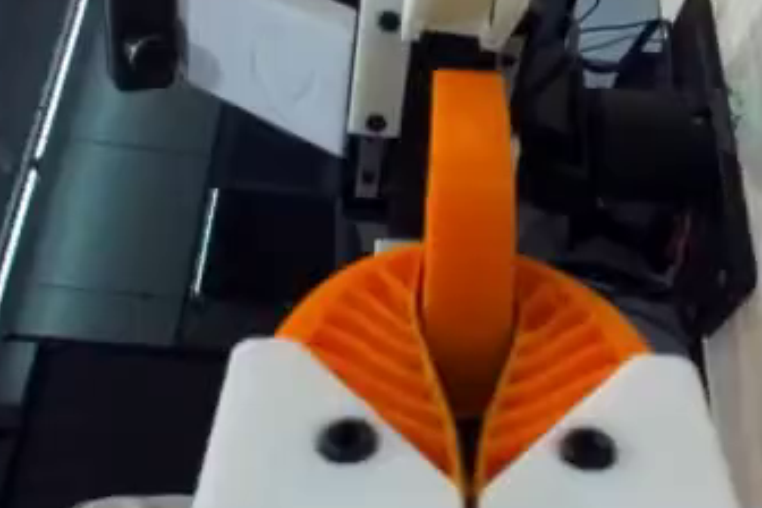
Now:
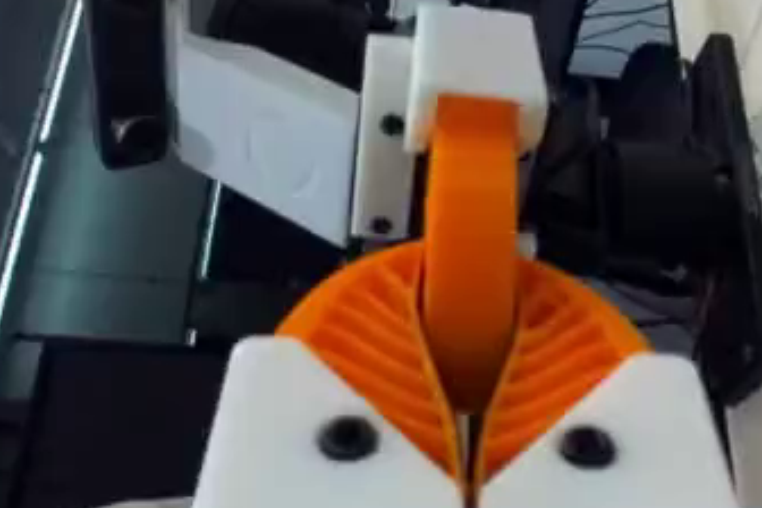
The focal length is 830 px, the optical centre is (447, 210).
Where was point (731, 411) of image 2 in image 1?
[707, 341]
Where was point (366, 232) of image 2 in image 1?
[361, 130]
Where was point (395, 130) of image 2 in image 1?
[392, 25]
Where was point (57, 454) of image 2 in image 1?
[49, 457]
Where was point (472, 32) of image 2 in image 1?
out of view
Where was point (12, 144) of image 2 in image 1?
[7, 160]
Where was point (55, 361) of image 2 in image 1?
[49, 364]
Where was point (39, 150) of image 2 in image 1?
[34, 167]
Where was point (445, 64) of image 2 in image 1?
out of view
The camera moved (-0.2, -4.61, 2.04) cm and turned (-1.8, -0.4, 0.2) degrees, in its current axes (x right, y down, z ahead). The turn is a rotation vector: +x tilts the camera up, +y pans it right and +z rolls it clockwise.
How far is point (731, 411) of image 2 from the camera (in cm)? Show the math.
Same point in image 1: (707, 341)
Lens distortion: small
Without the rotation = (707, 341) rotated by (1.8, 0.4, -0.2) degrees = (713, 314)
Disparity in y = 314 - 411 = -97 px
Pixels from centre = 314 - 210 = 104 px
Depth = (focal length * move down - pixels from centre * move ahead) / disparity = (830 * (-4.61) - 104 * 2.04) / (-97) = (-3826.3 - 212.16) / (-97) = -4038.46 / (-97) = 41.6 cm
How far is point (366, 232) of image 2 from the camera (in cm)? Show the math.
Same point in image 1: (361, 130)
Lens distortion: small
Without the rotation = (361, 130) rotated by (1.8, 0.4, -0.2) degrees = (366, 104)
Disparity in y = 104 - 232 = -128 px
Pixels from centre = 104 - 210 = -106 px
Depth = (focal length * move down - pixels from centre * move ahead) / disparity = (830 * (-4.61) - (-106) * 2.04) / (-128) = (-3826.3 - (-216.24)) / (-128) = -3610.06 / (-128) = 28.2 cm
